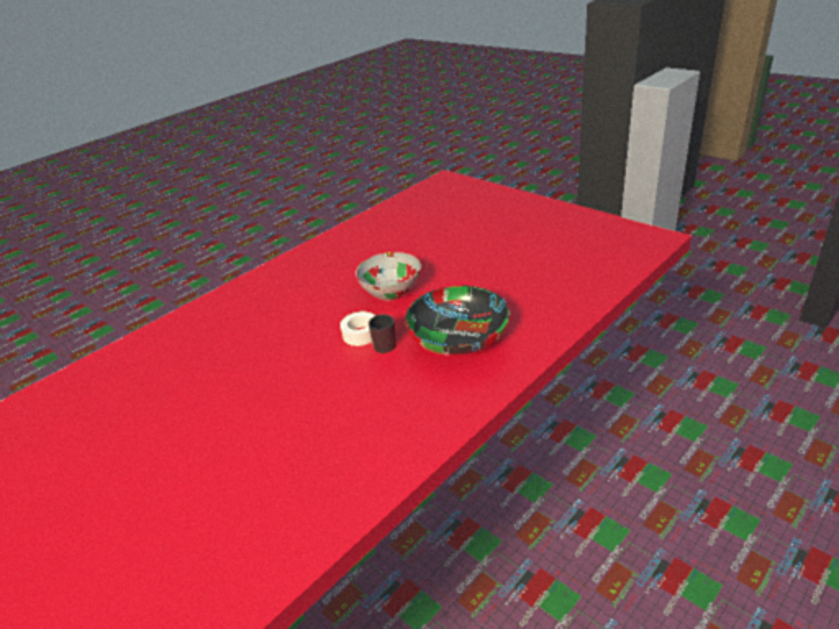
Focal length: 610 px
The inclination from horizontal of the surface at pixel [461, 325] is 1 deg.
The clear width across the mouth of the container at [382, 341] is 3.0 centimetres.
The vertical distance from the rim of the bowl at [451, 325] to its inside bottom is 3.1 centimetres.
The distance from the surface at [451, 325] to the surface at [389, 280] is 15.3 centimetres.
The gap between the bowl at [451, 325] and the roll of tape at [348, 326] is 4.3 centimetres.
